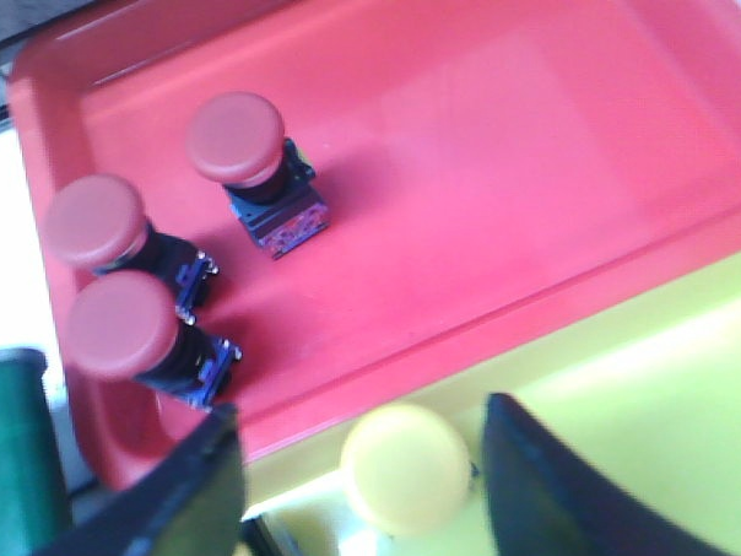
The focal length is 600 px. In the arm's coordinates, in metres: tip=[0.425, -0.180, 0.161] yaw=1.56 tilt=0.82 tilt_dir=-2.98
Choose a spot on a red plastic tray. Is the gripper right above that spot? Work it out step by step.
Red plastic tray: pixel (529, 162)
Going straight down, the gripper lands at: (414, 485)
Error right in the image ≈ 0.055 m
Error up in the image ≈ 0.153 m
Image right, in the arm's axes = (cos(yaw), sin(yaw)) = (cos(1.56), sin(1.56)) = (0.011, 1.000)
Image up, in the arm's axes = (-sin(yaw), cos(yaw)) = (-1.000, 0.011)
Move = error right × image right + error up × image up = 0.055 × (0.011, 1.000) + 0.153 × (-1.000, 0.011) = (-0.152, 0.057) m
New position = tip + move = (0.425, -0.180) + (-0.152, 0.057) = (0.273, -0.123) m
Length of the move = √((-0.152)² + 0.057²) = 0.162 m
Lined up (within 0.02 m)? 0.162 ≥ 0.02, so no
